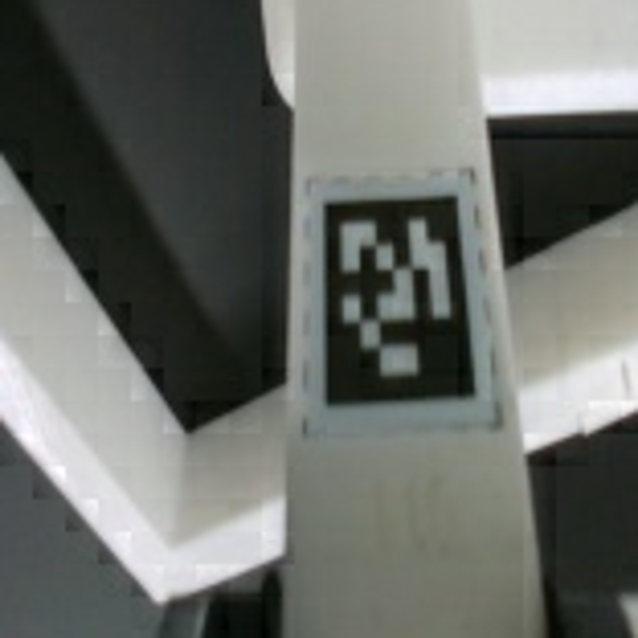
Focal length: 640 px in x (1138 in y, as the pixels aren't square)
The surface at (71, 366) has a depth from the camera of two hundred twenty-six millimetres.
Between the surface at (517, 42) and the surface at (42, 173), the one closer to the camera is the surface at (517, 42).
Out of the surface at (173, 190) and the surface at (582, 484), closest to the camera is the surface at (173, 190).
The surface at (161, 394) is at a depth of two hundred sixty-five millimetres.
The surface at (30, 406) sits two hundred eighteen millimetres from the camera.
